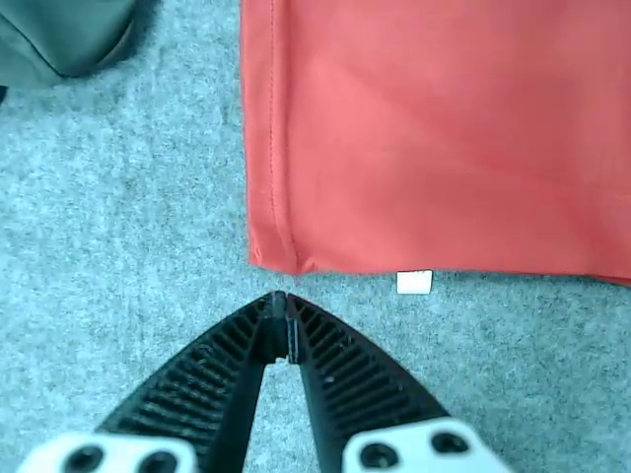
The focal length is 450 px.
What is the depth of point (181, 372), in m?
0.094
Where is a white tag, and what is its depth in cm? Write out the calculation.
Position in the image: (414, 283)
Opposite edges: (396, 282), (432, 282)
Span in the image = 432 - 396 = 36 px
True span ≈ 1.6 cm
Distance = focal length × true span / span in the image = 450 × 1.6 / 36 = 20.0 cm
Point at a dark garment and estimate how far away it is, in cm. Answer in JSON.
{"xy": [68, 34], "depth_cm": 17.2}
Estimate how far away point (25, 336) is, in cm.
21.2
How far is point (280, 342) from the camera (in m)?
0.122
